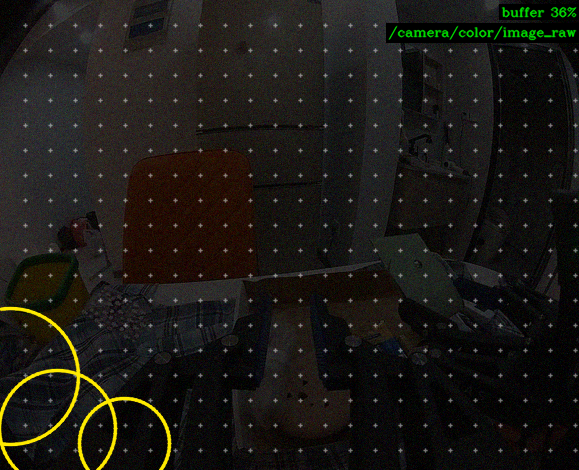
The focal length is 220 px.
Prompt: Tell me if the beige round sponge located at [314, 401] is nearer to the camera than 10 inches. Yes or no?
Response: yes

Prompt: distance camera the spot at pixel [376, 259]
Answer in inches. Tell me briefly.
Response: I'd estimate 54 inches.

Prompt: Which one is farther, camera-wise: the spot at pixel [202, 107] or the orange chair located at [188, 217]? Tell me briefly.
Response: That's the spot at pixel [202, 107].

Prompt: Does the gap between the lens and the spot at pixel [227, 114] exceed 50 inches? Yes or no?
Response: no

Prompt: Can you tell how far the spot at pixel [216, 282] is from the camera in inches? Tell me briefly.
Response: Roughly 13 inches from the viewpoint.

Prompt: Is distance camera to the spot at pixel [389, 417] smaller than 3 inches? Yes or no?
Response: yes

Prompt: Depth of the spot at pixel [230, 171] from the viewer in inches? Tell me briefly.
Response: Roughly 17 inches.

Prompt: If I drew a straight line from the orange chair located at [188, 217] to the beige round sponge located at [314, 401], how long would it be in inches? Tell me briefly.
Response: Roughly 17 inches in a straight line.

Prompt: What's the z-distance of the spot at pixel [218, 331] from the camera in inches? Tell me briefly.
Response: It's roughly 9 inches from the lens.

